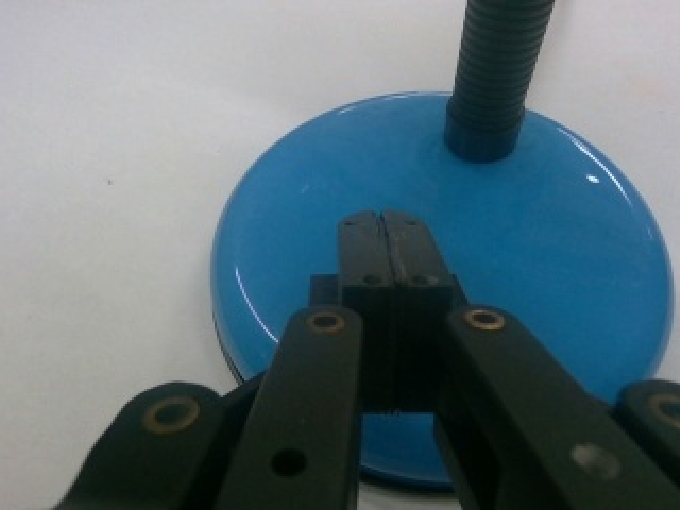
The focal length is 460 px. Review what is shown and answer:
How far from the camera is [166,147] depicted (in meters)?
0.197

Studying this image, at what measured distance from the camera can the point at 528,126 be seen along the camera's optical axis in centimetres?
15.7

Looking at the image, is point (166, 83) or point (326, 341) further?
point (166, 83)

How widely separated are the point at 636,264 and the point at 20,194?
0.220m

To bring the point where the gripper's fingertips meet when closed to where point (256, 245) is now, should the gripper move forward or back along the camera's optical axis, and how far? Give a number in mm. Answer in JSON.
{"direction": "forward", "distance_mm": 22}

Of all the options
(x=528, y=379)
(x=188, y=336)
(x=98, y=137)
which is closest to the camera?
(x=528, y=379)

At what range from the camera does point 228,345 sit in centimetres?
12.6

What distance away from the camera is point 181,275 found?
6.27 inches

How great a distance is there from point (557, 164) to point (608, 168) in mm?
16

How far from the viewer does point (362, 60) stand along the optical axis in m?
0.227

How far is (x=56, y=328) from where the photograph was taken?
5.90 inches

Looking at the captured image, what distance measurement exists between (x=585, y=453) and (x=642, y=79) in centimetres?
21.9

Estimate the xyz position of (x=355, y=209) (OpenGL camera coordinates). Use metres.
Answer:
(0.005, 0.014, -0.140)

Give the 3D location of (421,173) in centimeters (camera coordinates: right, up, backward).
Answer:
(2.6, 2.6, -14.7)

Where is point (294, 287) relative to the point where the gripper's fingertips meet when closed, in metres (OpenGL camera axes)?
(-0.022, -0.003, -0.014)

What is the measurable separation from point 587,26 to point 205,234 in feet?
0.712

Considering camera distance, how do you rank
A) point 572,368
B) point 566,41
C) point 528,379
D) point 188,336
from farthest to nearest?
point 566,41
point 188,336
point 572,368
point 528,379

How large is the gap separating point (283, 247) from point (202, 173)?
7.3 centimetres

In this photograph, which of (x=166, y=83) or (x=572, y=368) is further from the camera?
(x=166, y=83)

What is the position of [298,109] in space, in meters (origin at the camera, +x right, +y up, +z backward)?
(-0.019, 0.065, -0.207)

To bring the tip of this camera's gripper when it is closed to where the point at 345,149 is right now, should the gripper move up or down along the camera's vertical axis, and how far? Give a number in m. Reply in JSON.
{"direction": "up", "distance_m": 0.042}

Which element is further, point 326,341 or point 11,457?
point 11,457

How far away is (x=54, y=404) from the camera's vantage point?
0.135m

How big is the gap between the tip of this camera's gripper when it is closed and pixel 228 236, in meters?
0.051

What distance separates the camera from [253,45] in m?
0.239

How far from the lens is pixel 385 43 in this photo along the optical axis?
0.767 feet

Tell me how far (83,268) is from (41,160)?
67 millimetres
